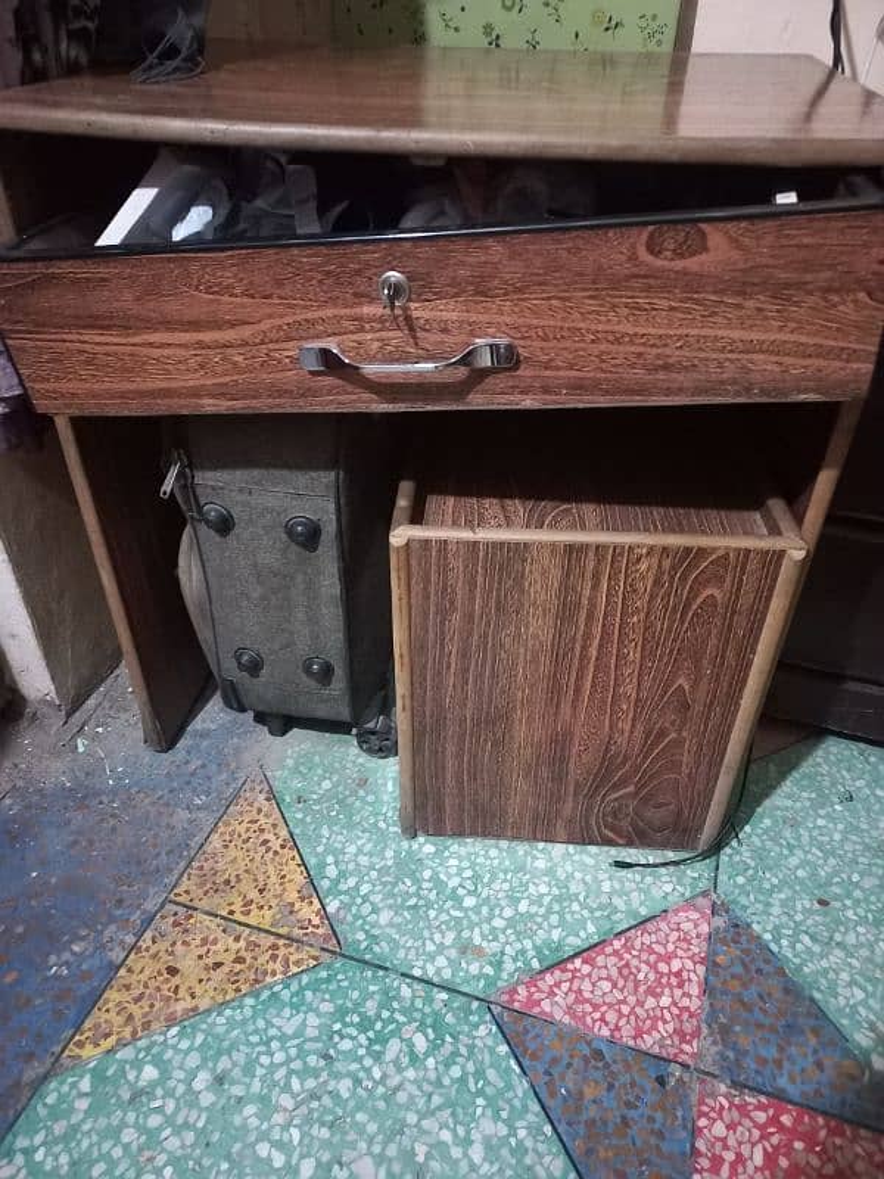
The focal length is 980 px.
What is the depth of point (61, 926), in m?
0.78
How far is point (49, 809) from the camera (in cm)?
87.0
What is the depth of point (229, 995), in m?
0.74
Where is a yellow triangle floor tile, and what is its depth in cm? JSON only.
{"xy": [183, 977], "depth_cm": 74.8}
